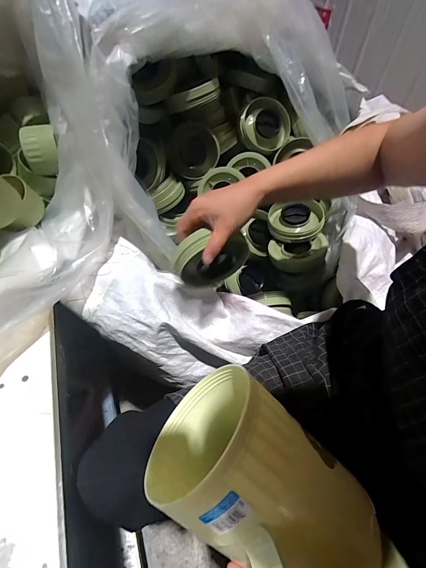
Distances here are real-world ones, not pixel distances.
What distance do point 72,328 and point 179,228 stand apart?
618mm

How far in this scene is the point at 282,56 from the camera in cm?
61.8

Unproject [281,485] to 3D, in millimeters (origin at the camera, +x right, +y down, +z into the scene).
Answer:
(54, 158, 224)

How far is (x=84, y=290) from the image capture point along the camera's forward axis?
0.539 m

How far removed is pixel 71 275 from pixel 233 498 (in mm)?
416

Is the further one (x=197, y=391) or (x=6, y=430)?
(x=6, y=430)

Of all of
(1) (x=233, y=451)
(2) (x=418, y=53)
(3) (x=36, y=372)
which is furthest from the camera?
(2) (x=418, y=53)

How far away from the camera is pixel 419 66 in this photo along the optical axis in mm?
1487

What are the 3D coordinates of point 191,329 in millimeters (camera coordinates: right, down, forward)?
(-40, 85, 530)

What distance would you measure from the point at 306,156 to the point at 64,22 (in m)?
0.439

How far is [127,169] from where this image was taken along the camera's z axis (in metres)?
0.545

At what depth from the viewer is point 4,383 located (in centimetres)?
42.6

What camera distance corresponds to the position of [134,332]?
1.735 ft

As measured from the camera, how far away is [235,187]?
42.4 centimetres

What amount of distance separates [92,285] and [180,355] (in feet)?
0.707

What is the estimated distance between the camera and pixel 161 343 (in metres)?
0.537

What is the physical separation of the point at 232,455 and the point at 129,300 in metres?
0.366

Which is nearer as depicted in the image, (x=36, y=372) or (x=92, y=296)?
(x=36, y=372)

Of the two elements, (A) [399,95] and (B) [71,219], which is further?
(A) [399,95]

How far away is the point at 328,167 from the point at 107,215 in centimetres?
39.1

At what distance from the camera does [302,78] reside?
0.639m

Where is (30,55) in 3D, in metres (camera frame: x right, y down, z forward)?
(-0.351, -0.440, 0.551)

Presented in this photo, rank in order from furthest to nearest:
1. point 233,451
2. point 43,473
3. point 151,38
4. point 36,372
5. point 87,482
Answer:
point 151,38 > point 36,372 > point 43,473 > point 87,482 > point 233,451
